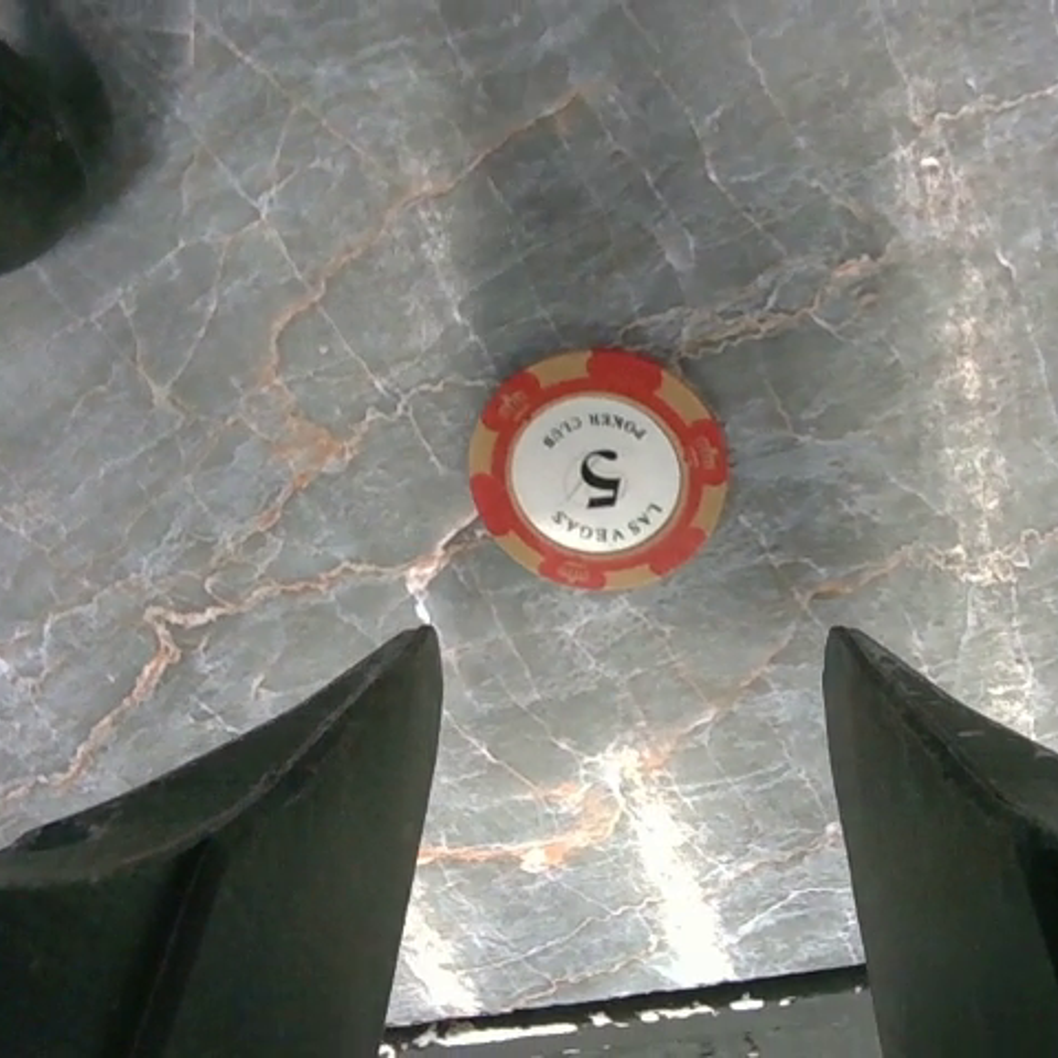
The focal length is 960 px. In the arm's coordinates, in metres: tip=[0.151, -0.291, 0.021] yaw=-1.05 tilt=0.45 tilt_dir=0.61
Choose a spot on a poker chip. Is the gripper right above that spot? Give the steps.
Poker chip: at (598, 439)
Spot straight below the gripper: (634, 611)
Offset right in the picture ≈ -0.006 m
Offset up in the picture ≈ 0.032 m
Picture right, in the arm's axes = (cos(yaw), sin(yaw)) = (cos(-1.05), sin(-1.05)) = (0.498, -0.867)
Picture up, in the arm's axes = (-sin(yaw), cos(yaw)) = (0.867, 0.498)
Move = offset right * picture right + offset up * picture up = -0.006 * (0.498, -0.867) + 0.032 * (0.867, 0.498) = (0.025, 0.021) m
New position = tip + move = (0.151, -0.291) + (0.025, 0.021) = (0.176, -0.270) m
Distance to move = sqrt(0.025^2 + 0.021^2) = 0.033 m
Lined up (within 0.02 m)? 0.033 >= 0.02, so no
